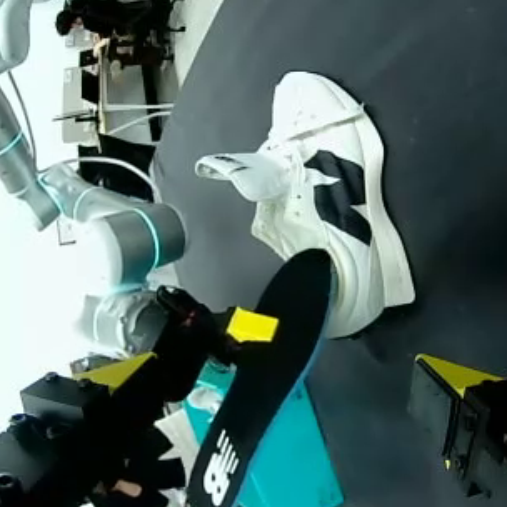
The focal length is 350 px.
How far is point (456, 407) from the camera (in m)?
0.07
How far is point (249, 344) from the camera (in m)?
0.30
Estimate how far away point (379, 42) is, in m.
0.32
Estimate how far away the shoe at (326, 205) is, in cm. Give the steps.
Actual size ≈ 13.8 cm
Edges: (273, 249), (382, 161)
Size in pixels = sqrt((382 - 273)^2 + (249 - 161)^2) = 140 px
Depth = focal length * actual size / size in pixels = 350 * 13.8 / 140 = 34.5 cm
